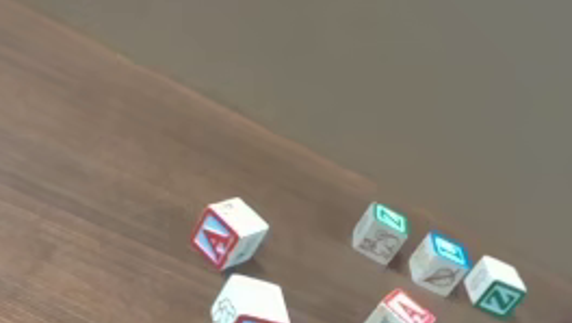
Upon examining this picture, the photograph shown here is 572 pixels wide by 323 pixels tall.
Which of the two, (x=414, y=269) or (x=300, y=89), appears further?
(x=300, y=89)

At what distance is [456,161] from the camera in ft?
2.09

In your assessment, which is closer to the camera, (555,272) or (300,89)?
(300,89)

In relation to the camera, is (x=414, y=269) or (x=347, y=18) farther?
(x=347, y=18)

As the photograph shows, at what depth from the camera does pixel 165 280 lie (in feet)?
1.27

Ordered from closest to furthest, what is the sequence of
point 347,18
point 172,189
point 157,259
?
point 157,259, point 172,189, point 347,18

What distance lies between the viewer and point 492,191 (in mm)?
647

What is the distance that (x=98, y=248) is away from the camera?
0.38m

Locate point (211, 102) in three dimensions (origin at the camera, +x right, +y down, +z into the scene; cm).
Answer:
(-6.7, -5.1, 61.9)

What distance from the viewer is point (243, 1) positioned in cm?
59.0

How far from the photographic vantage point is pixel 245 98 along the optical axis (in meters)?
0.63

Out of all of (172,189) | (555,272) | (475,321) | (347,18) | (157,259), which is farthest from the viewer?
(555,272)

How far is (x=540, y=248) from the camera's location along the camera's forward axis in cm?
66.9

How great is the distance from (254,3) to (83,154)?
216 millimetres

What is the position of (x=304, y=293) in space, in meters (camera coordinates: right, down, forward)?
(0.011, 0.083, 0.442)

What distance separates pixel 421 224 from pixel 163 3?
293 millimetres

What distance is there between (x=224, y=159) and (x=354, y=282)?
14.0 cm

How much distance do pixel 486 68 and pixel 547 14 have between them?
6.2 centimetres

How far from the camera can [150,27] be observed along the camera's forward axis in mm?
606

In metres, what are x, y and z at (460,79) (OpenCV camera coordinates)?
(0.145, -0.069, 0.605)

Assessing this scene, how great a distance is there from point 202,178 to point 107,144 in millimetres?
71

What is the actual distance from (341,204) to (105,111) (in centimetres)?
20.2

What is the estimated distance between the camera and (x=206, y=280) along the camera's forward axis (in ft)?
1.33
